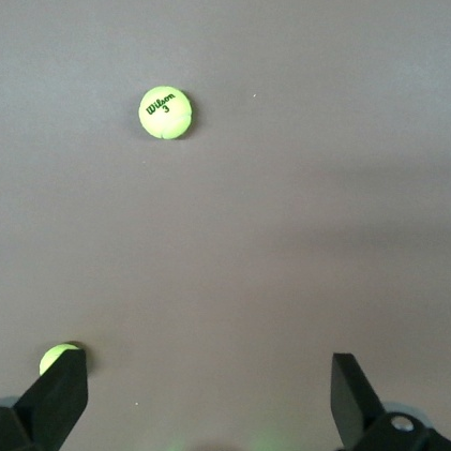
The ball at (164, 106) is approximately 6.6 centimetres in width.
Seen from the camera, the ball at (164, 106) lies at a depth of 52.5 centimetres.
